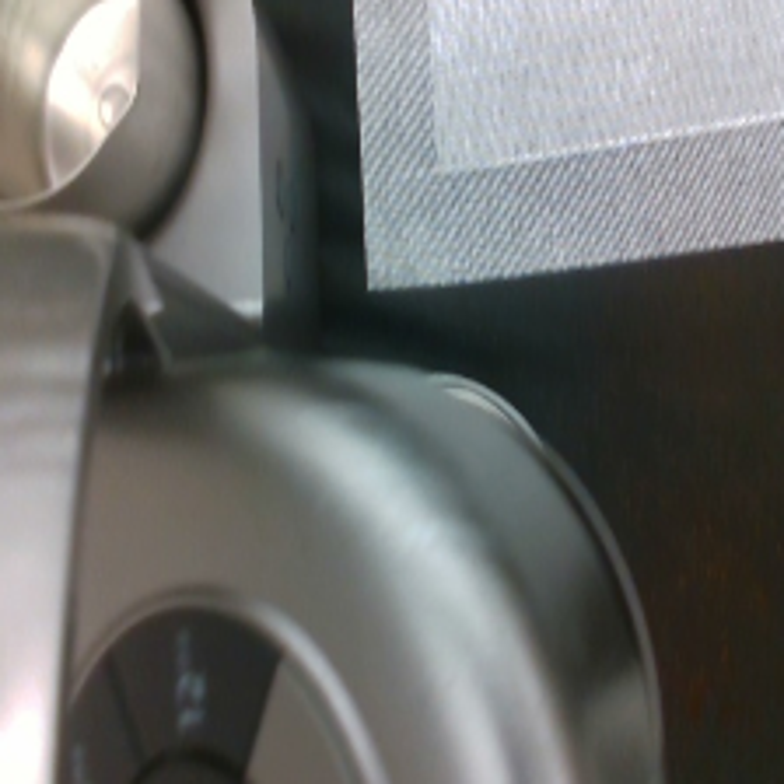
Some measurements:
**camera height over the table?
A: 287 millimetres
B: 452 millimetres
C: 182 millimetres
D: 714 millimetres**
B

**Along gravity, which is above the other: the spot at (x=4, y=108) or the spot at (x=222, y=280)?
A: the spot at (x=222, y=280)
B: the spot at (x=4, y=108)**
A

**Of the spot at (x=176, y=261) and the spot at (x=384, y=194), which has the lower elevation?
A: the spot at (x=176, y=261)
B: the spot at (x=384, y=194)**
B

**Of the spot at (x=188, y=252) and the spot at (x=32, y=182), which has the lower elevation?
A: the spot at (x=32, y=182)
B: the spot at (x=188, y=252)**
A

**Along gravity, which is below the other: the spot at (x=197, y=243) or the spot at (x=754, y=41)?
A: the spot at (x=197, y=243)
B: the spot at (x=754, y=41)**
B

